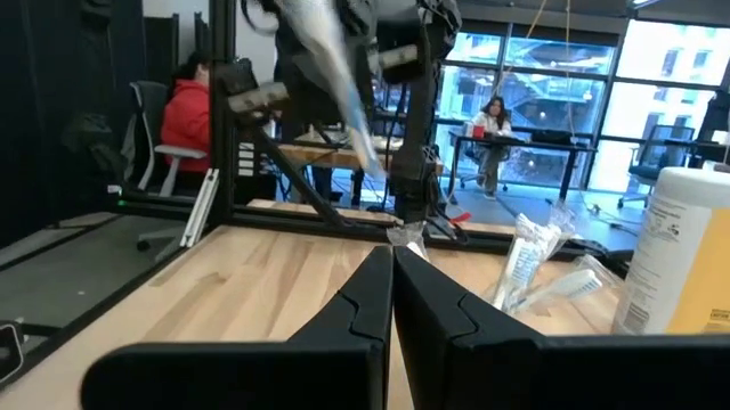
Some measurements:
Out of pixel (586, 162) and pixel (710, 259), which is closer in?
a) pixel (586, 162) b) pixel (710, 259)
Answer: b) pixel (710, 259)
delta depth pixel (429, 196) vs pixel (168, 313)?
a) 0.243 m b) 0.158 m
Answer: a) 0.243 m
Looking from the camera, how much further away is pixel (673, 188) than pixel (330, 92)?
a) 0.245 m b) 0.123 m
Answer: b) 0.123 m
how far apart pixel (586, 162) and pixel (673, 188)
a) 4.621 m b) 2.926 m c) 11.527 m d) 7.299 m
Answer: a) 4.621 m
